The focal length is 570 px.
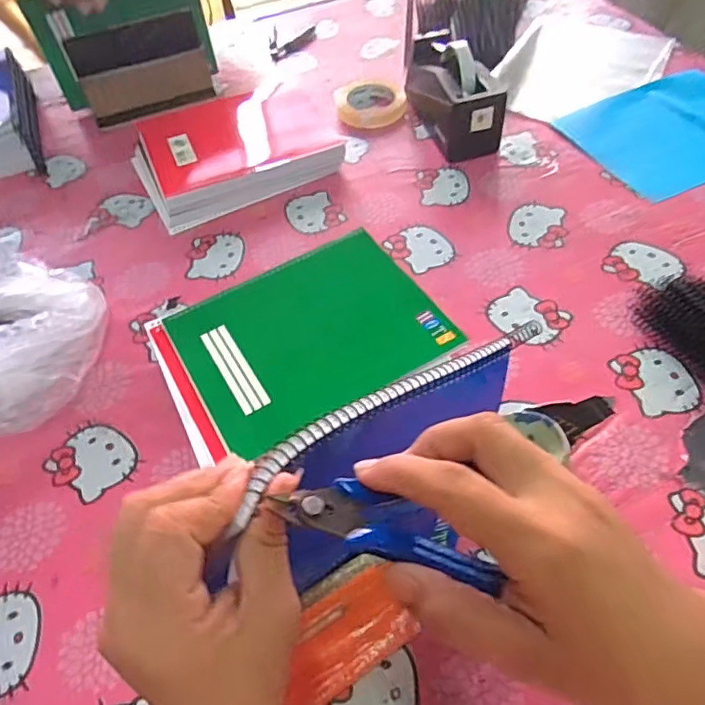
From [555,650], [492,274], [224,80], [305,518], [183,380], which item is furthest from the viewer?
[224,80]

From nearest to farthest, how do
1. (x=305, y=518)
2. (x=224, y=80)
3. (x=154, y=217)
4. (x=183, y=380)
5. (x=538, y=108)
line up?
(x=305, y=518) < (x=183, y=380) < (x=154, y=217) < (x=538, y=108) < (x=224, y=80)

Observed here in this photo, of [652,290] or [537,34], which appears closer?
[652,290]

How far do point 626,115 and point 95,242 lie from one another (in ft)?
2.628

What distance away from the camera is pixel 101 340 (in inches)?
25.18

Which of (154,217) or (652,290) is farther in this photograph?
(154,217)

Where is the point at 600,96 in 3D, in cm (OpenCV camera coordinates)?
(39.3, -40.5, 90.1)

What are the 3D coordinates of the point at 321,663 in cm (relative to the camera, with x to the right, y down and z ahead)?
(-2.4, 23.7, 43.3)

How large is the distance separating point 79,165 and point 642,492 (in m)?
0.849

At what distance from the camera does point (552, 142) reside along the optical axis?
0.824 m

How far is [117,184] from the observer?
2.738 feet

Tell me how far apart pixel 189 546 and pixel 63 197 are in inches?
30.62

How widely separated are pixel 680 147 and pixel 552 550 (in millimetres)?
817

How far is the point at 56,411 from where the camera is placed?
58.1cm

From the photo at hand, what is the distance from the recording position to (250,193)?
2.559 ft

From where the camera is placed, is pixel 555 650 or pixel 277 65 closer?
pixel 555 650

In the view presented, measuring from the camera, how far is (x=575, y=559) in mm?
193

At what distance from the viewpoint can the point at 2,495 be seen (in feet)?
1.774

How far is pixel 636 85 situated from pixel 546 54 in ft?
0.509

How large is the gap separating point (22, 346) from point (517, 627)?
21.05 inches

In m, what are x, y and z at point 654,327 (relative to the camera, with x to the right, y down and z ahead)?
(0.319, -0.027, 0.600)

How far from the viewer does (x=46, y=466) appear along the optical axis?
21.87 inches

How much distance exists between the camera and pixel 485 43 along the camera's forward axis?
0.962 m
